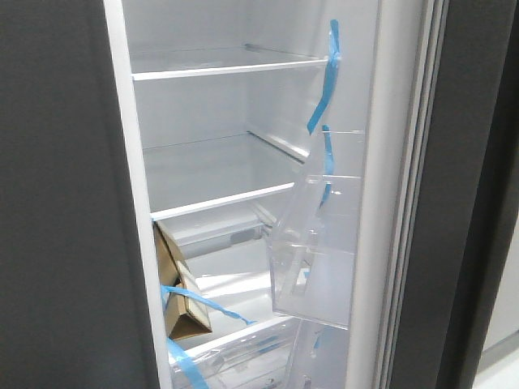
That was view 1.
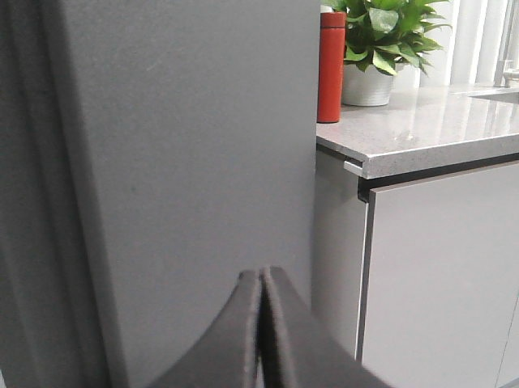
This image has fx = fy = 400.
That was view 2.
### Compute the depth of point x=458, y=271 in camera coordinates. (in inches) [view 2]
39.2 inches

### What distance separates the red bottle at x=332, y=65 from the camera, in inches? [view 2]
35.9 inches

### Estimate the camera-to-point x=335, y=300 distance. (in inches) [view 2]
38.3 inches

